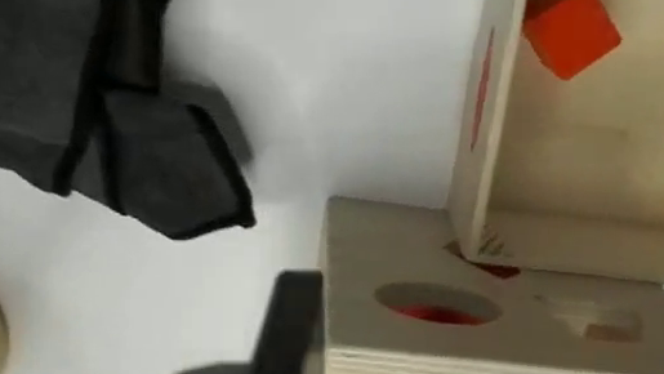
How far away does the spot at pixel 419,106 sit from the point where this was shot? (in millimetres) Just the number.
419

How far is the spot at pixel 419,106 away from the spot at pixel 89,299? (in millimetres) Just the number.
178

How distant is the block at pixel 574,31 from the spot at pixel 126,280? (in millimetres) Just the number.
230

